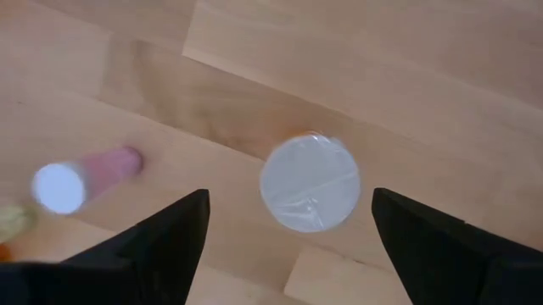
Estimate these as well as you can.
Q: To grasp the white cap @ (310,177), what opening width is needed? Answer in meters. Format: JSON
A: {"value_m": 0.044}
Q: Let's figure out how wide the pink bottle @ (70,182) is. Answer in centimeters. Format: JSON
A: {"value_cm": 2.3}
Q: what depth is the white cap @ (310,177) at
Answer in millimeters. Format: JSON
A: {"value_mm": 123}
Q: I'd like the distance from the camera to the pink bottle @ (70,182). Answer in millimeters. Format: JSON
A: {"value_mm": 134}
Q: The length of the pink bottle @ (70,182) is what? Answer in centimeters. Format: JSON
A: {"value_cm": 6.0}
